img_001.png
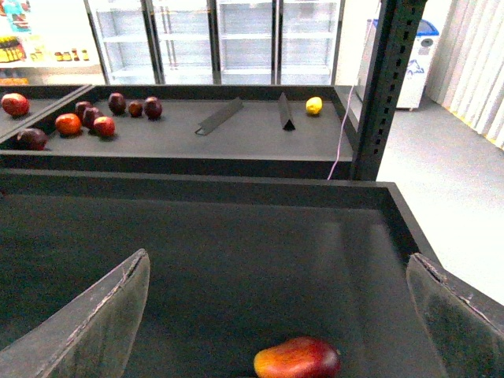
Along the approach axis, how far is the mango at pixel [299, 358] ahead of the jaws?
about 0.185 m

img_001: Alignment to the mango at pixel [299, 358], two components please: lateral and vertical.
0.057 m to the right and 0.349 m down

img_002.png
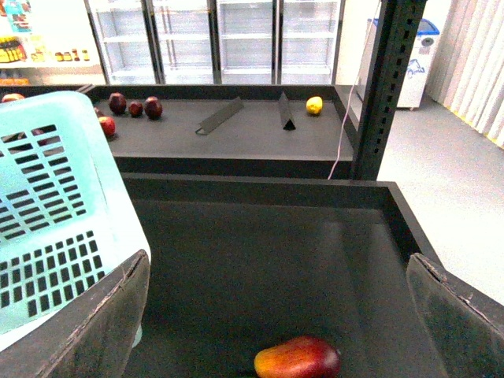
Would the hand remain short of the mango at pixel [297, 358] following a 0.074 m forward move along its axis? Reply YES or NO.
YES

